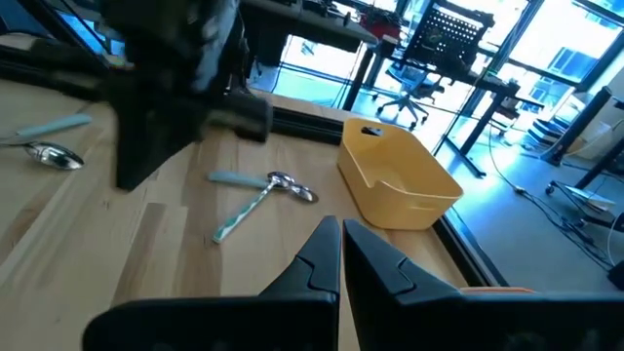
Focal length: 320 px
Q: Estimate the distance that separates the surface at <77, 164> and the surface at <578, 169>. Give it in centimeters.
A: 514 centimeters.
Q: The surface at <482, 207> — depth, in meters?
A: 2.49 meters.
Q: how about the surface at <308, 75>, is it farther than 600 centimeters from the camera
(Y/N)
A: N.
